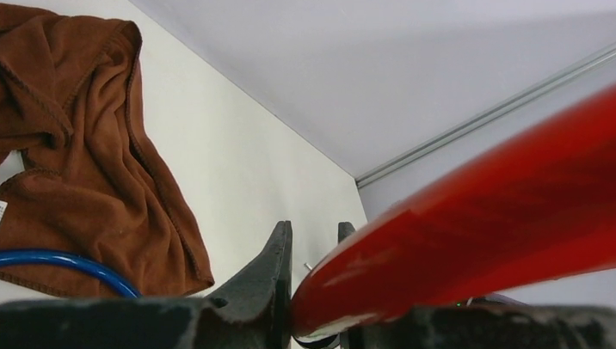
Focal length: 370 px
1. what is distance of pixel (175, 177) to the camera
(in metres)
Somewhere near 0.460 m.
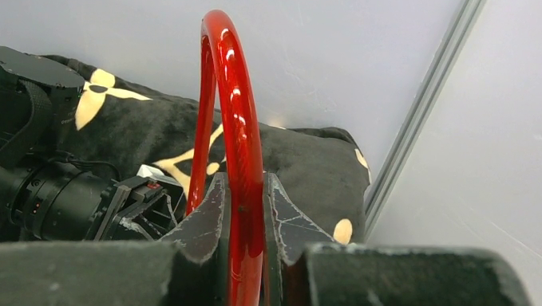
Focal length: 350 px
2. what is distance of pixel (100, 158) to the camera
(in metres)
Somewhere near 0.423 m.
